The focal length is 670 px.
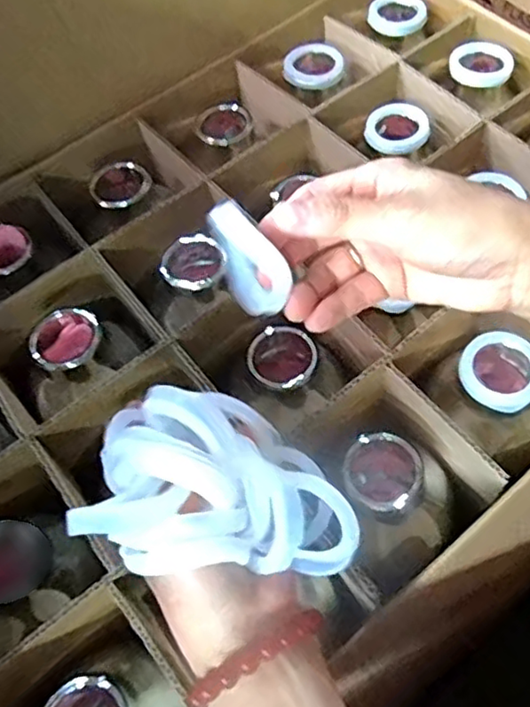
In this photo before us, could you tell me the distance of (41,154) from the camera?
0.60 m

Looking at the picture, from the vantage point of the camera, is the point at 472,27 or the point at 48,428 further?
the point at 472,27

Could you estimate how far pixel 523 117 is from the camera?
0.61 meters

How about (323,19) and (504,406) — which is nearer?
(504,406)

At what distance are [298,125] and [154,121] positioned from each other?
139mm

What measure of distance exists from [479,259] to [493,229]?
1.5 cm

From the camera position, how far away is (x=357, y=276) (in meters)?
0.34

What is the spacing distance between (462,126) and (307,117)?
5.60 inches

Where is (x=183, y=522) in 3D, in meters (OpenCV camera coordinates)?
(-0.035, 0.073, 0.293)

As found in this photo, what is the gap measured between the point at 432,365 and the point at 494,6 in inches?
19.01

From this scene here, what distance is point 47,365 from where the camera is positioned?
492mm

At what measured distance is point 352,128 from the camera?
24.69 inches

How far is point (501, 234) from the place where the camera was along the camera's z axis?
0.950 ft

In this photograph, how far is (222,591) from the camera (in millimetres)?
304

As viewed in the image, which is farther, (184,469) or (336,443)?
(336,443)

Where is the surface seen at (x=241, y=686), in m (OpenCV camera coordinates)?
(-0.010, 0.144, 0.297)

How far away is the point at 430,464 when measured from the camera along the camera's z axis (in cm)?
48.5

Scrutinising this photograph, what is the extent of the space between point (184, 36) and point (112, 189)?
6.64 inches

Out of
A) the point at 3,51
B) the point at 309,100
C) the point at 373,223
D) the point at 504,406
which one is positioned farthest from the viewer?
the point at 309,100

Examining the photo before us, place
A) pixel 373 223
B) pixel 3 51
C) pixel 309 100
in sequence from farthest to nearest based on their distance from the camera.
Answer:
pixel 309 100 → pixel 3 51 → pixel 373 223

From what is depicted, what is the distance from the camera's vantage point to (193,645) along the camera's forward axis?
30.4cm

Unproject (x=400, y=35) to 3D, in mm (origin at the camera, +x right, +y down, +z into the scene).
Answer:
(139, -326, 661)

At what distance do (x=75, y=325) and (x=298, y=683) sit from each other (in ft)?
1.06
